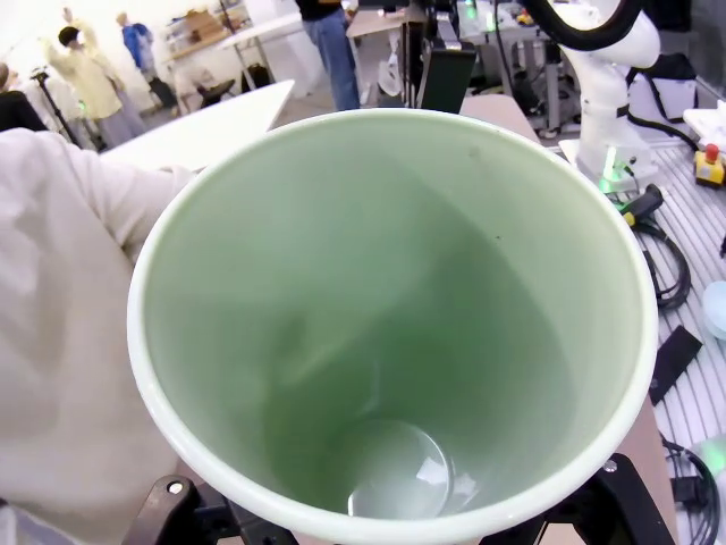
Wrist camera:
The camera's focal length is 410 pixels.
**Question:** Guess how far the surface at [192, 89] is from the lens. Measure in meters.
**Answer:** 3.182 m

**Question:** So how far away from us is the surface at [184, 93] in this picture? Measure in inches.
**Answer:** 124.1 in

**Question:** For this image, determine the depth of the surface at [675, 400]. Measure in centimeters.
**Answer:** 48.5 cm

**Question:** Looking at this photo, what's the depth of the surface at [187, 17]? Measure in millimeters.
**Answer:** 3294 mm

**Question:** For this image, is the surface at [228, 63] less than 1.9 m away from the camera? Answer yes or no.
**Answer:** no

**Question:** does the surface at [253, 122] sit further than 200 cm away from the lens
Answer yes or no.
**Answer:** no

